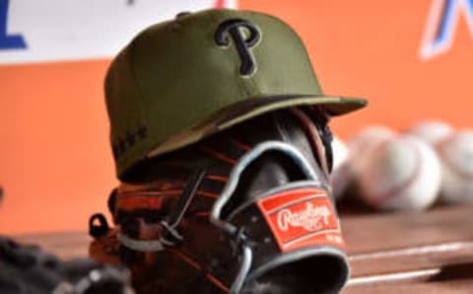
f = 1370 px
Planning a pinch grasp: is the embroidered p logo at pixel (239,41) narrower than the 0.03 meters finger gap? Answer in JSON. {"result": false}
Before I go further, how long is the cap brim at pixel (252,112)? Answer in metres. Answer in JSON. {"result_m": 0.187}
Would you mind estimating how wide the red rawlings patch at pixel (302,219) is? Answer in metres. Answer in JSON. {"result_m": 0.073}
